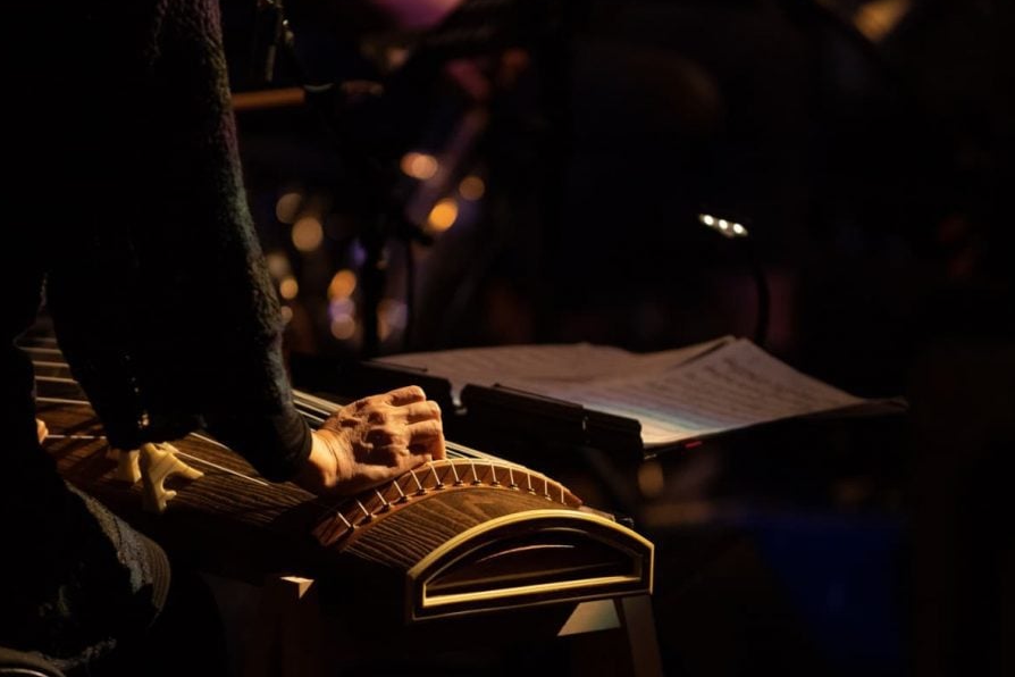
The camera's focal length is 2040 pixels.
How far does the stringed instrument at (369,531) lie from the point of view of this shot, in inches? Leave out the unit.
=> 77.1
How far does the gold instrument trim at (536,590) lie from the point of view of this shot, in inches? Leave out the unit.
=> 77.9
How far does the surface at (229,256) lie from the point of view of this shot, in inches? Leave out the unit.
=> 72.3
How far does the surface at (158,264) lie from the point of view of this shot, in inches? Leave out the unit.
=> 71.6
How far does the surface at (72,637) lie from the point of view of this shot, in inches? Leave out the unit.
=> 75.0
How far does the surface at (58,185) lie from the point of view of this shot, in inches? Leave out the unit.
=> 70.8
